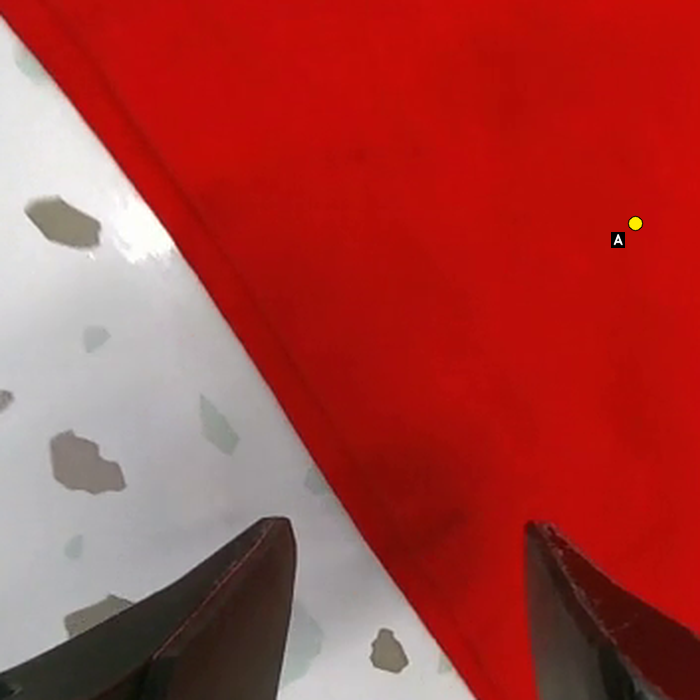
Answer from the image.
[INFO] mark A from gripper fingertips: 8 cm
